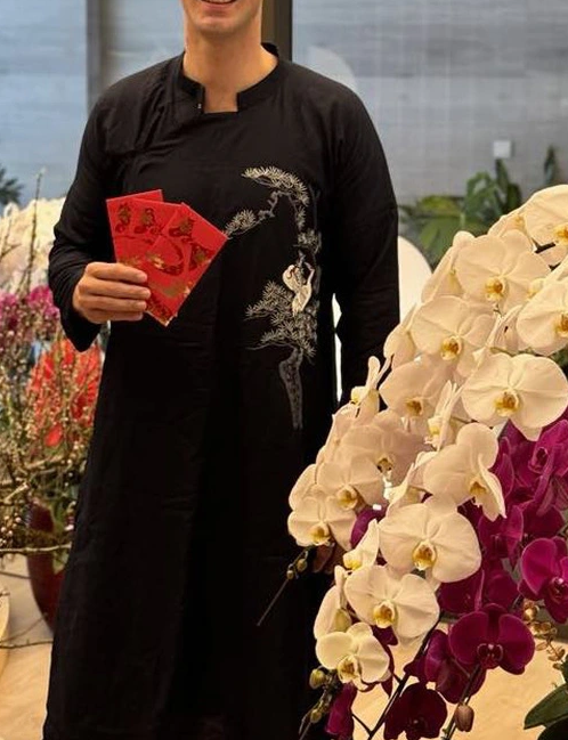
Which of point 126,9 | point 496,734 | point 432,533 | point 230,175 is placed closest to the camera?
point 432,533

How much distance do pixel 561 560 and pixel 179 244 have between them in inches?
46.4

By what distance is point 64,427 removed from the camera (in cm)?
360

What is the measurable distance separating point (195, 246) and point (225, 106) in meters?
0.30

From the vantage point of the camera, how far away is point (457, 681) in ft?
3.10

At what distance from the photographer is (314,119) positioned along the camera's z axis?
2209mm

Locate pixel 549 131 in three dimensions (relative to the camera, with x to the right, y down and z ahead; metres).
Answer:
(0.70, -0.63, 3.83)

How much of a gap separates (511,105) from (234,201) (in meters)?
1.90

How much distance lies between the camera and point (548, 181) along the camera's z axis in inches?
151

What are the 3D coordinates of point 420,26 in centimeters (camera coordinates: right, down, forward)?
(37, -93, 393)

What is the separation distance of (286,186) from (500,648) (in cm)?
133

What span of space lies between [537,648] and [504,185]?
9.39 ft

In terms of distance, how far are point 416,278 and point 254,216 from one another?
1.63 meters

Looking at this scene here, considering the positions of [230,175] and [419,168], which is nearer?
[230,175]

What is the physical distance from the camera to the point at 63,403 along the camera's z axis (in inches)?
140

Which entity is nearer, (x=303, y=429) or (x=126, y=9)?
(x=303, y=429)

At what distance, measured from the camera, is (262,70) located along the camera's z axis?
223 centimetres

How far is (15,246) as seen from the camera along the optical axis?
3547 millimetres

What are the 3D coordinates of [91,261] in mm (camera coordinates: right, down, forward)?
(-297, -167, 2263)

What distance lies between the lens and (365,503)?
1.00 m

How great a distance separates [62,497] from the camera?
3.88 m

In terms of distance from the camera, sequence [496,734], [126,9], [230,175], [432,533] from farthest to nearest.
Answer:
[126,9]
[496,734]
[230,175]
[432,533]

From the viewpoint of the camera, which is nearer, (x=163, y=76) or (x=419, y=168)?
(x=163, y=76)
